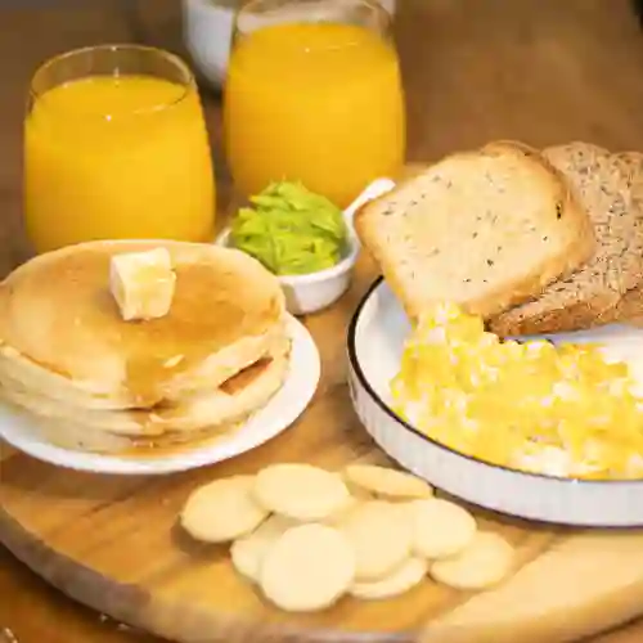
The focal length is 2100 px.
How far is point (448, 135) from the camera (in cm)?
123.2
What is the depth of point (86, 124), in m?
1.01
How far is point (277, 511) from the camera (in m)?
0.88
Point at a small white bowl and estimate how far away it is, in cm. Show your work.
Location: (331, 277)
Edge pixels: (288, 310), (394, 181)
Size in pixels = sqrt((394 - 288)**2 + (310 - 181)**2) = 167 px
Actual size ~ 8.2 cm
Depth = focal length * actual size / size in pixels = 2100 * 8.2 / 167 = 103.1 cm
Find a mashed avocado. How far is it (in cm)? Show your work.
Location: (291, 230)
Edge pixels: (234, 220), (345, 239)
Size in pixels = sqrt((345 - 234)**2 + (239 - 220)**2) = 113 px
Actual size ~ 5.5 cm
Depth = focal length * actual size / size in pixels = 2100 * 5.5 / 113 = 102.2 cm
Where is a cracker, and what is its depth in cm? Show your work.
Location: (307, 569)
Edge pixels: (265, 594), (349, 544)
Size in pixels = sqrt((349 - 265)**2 + (594 - 544)**2) = 98 px
Actual size ~ 4.0 cm
Depth = focal length * actual size / size in pixels = 2100 * 4.0 / 98 = 85.7 cm
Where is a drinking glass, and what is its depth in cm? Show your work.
Location: (115, 151)
Edge pixels: (102, 48), (127, 238)
Size in pixels = sqrt((127 - 102)**2 + (238 - 48)**2) = 192 px
Actual size ~ 9.4 cm
Depth = focal length * actual size / size in pixels = 2100 * 9.4 / 192 = 102.8 cm
